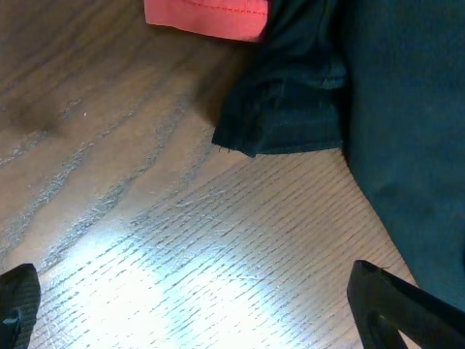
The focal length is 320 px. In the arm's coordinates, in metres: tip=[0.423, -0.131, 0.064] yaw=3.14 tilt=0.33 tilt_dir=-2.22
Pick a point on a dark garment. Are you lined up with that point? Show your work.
Dark garment: at (422, 45)
Going straight down, the gripper lands at: (163, 215)
Gap right in the image ≈ 0.117 m
Gap up in the image ≈ 0.084 m
Image right, in the arm's axes = (cos(yaw), sin(yaw)) = (cos(3.14), sin(3.14)) = (-1.000, 0.002)
Image up, in the arm's axes = (-sin(yaw), cos(yaw)) = (-0.002, -1.000)
Move = gap right × image right + gap up × image up = 0.117 × (-1.000, 0.002) + 0.084 × (-0.002, -1.000) = (-0.117, -0.084) m
Goal = tip + move = (0.423, -0.131) + (-0.117, -0.084) = (0.306, -0.215) m
Distance to move = √((-0.117)² + (-0.084)²) = 0.144 m
Lined up (within 0.02 m)? 0.144 ≥ 0.02, so no
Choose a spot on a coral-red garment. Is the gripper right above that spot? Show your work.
Coral-red garment: at (223, 18)
Going straight down, the gripper lands at: (163, 215)
Gap right in the image ≈ 0.026 m
Gap up in the image ≈ 0.095 m
Image right, in the arm's axes = (cos(yaw), sin(yaw)) = (cos(3.14), sin(3.14)) = (-1.000, 0.002)
Image up, in the arm's axes = (-sin(yaw), cos(yaw)) = (-0.002, -1.000)
Move = gap right × image right + gap up × image up = 0.026 × (-1.000, 0.002) + 0.095 × (-0.002, -1.000) = (-0.026, -0.095) m
Goal = tip + move = (0.423, -0.131) + (-0.026, -0.095) = (0.397, -0.226) m
Distance to move = √((-0.026)² + (-0.095)²) = 0.098 m
Lined up (within 0.02 m)? 0.098 ≥ 0.02, so no
